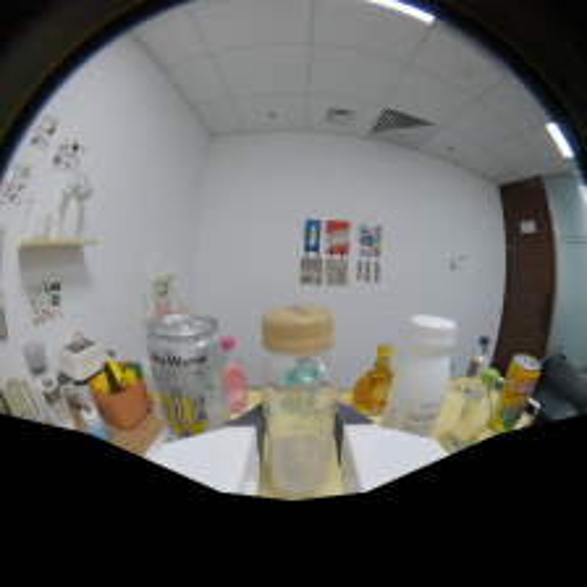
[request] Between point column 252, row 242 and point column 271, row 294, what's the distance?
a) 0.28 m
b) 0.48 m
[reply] b) 0.48 m
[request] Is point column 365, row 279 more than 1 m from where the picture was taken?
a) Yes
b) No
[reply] a) Yes
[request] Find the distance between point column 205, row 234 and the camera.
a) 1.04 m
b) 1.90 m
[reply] b) 1.90 m
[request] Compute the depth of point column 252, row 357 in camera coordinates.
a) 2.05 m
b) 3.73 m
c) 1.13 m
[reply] a) 2.05 m
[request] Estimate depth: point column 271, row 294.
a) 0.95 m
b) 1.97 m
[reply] b) 1.97 m
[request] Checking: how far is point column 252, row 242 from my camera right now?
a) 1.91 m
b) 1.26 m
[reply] a) 1.91 m
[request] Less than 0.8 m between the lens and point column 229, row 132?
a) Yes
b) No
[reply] b) No
